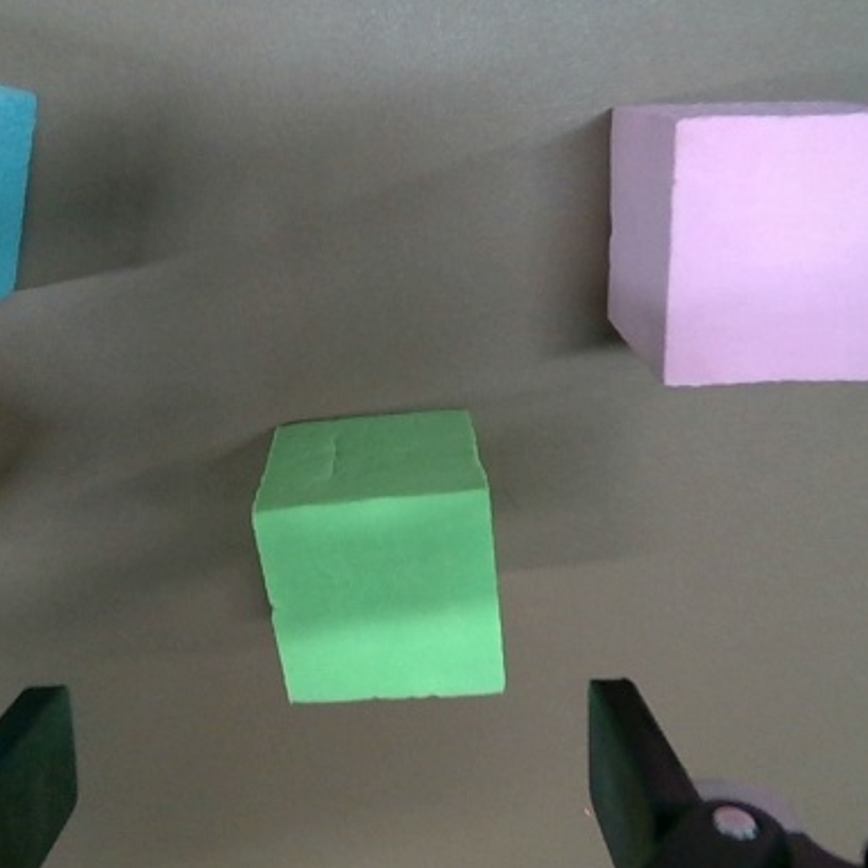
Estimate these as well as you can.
If the pink block at column 771, row 223 were picked up and set down at the green block at column 372, row 506, it would have traveled across the image to the left.
Sliding the green block at column 372, row 506 over to the pink block at column 771, row 223 would move it in the image in this vertical direction: up.
